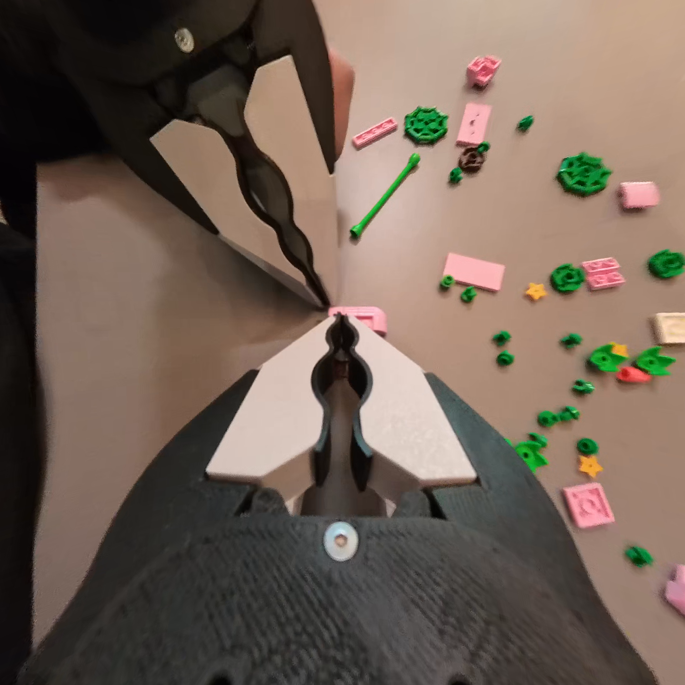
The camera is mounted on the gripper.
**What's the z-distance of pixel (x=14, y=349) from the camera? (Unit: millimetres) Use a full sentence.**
Relative to the camera, pixel (x=14, y=349) sits at a depth of 166 mm.

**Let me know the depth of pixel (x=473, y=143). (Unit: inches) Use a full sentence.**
The distance between the lens and pixel (x=473, y=143) is 7.4 in.

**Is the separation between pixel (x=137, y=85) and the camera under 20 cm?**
yes

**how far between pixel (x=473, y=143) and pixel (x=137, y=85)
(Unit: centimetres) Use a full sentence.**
Going straight from pixel (x=473, y=143) to pixel (x=137, y=85) covers 18.4 cm.

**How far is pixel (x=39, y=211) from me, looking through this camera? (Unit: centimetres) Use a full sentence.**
The range from the camera to pixel (x=39, y=211) is 19.9 cm.

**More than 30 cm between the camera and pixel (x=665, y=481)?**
no

